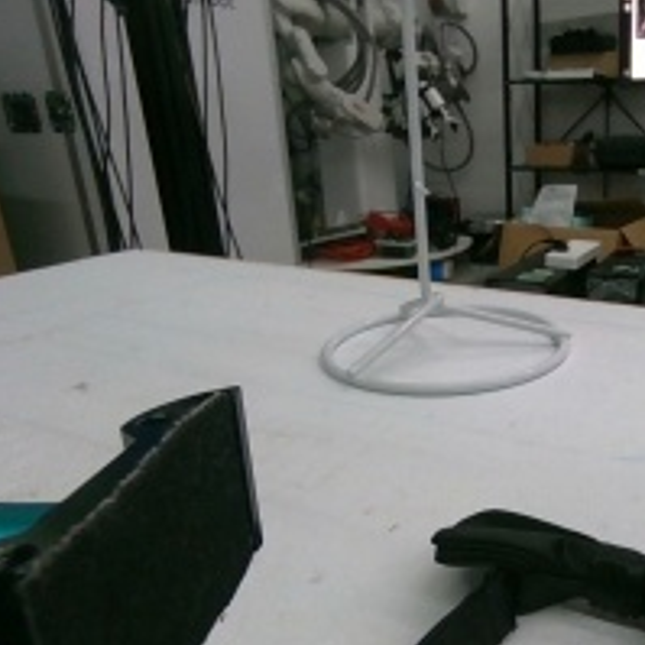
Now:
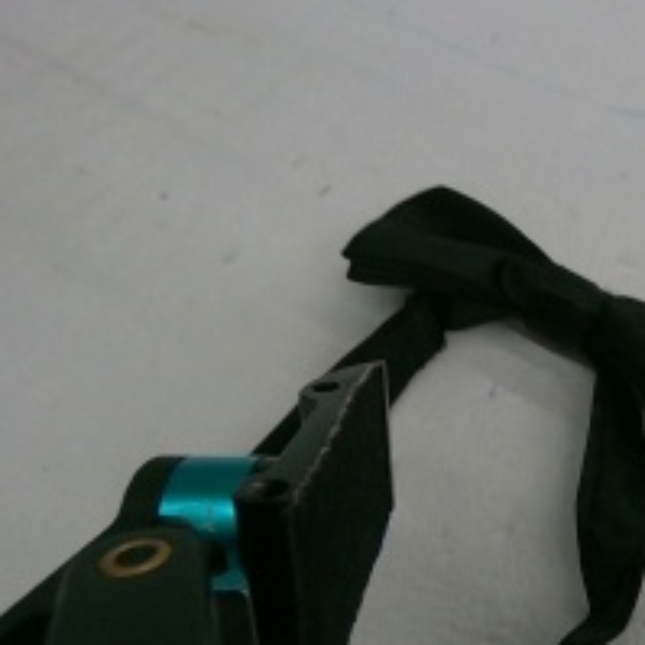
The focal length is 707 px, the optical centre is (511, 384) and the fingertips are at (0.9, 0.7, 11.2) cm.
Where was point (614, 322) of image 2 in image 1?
out of view
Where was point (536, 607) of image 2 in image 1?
out of view
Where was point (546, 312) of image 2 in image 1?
[604, 578]
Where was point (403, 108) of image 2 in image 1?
[449, 470]
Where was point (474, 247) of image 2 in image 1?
[537, 533]
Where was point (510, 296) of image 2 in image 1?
[571, 567]
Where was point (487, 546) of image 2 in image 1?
out of view
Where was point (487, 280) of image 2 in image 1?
[552, 553]
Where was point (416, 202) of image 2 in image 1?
[478, 516]
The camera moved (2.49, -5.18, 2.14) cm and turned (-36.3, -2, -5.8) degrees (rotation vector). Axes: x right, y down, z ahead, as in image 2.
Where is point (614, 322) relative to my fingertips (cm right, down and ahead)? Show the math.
Same point in image 1: out of view, so can't triangulate
Depth: about 16.0 cm
Right of the camera = (x - centre x) * depth / focal length = (614 - 511) * 16.0 / 707 = 2.3 cm
Down from the camera = (y - centre y) * depth / focal length = (322 - 384) * 16.0 / 707 = -1.4 cm
Offset = (right, down, depth) - fingertips = (2.3, -1.4, 16.0) - (0.9, 0.7, 11.2) = (1.4, -2.1, 4.8) cm
Between the fingers? no
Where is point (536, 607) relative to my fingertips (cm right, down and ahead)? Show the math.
Same point in image 1: out of view, so can't triangulate
Depth: about 14.5 cm
Right of the camera = (x - centre x) * depth / focal length = (536 - 511) * 14.5 / 707 = 0.5 cm
Down from the camera = (y - centre y) * depth / focal length = (607 - 384) * 14.5 / 707 = 4.6 cm
Offset = (right, down, depth) - fingertips = (0.5, 4.6, 14.5) - (0.9, 0.7, 11.2) = (-0.4, 3.9, 3.3) cm
Between the fingers? no
